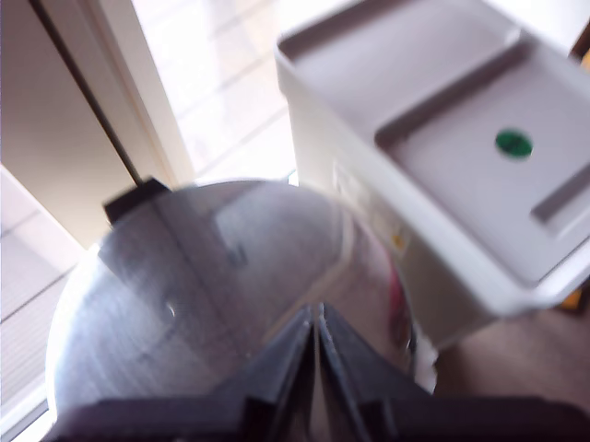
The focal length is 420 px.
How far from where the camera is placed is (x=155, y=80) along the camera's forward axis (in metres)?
0.512

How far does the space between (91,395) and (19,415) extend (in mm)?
637

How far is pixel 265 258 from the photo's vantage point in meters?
0.362

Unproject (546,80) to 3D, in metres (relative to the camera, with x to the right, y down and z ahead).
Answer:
(0.259, -0.160, 0.451)

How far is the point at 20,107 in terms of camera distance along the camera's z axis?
372 millimetres

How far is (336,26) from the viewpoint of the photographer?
0.472m

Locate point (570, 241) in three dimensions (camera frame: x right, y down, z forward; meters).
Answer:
(0.227, 0.011, 0.360)

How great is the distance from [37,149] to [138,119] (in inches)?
4.34

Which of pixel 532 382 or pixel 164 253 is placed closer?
pixel 164 253

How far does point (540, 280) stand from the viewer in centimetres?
34.0

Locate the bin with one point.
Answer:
(368,213)

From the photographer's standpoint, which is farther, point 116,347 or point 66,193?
point 66,193

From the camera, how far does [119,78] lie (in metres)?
0.433

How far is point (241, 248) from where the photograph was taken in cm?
36.7

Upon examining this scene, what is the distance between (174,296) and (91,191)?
0.732ft

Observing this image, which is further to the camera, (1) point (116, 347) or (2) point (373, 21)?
(2) point (373, 21)

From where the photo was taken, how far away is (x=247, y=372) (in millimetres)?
89

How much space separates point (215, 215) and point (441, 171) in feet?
0.707
